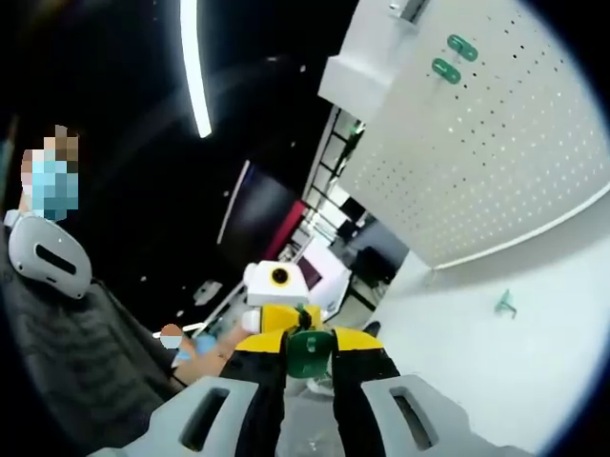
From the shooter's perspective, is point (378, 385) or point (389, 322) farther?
point (389, 322)

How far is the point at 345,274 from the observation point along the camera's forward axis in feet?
2.871

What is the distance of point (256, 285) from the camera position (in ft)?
0.784

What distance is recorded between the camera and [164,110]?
1.200m

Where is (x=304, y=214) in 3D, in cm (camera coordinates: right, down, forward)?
(-1.6, -8.2, 78.0)

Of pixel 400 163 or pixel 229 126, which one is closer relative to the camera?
pixel 400 163

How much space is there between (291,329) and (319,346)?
0.030 m

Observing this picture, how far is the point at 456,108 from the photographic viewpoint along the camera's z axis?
0.619 ft

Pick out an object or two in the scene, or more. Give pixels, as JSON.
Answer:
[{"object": "white headset", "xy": [44, 251]}, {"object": "loose green hook", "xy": [505, 304]}, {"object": "white table", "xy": [477, 371]}, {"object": "white pegboard", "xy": [496, 143]}]

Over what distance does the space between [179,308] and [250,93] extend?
15.584 feet

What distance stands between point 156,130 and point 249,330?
2.061m

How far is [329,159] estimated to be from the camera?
4541mm

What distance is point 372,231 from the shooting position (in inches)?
96.74

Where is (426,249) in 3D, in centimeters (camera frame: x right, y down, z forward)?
(30.6, 3.7, 46.1)

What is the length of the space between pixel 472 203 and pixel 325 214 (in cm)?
539.3

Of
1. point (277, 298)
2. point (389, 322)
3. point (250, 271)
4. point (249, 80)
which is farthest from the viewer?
point (249, 80)

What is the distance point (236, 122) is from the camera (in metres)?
2.079

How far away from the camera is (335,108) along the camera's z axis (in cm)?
328.2
